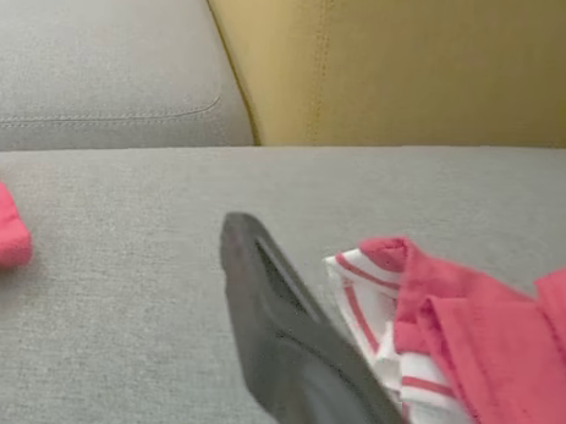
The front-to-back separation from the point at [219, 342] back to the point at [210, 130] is 0.35 metres.
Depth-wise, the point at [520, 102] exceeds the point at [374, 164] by 0.14 metres.
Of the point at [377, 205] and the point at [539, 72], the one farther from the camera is the point at [539, 72].
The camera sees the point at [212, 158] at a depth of 0.42 metres.
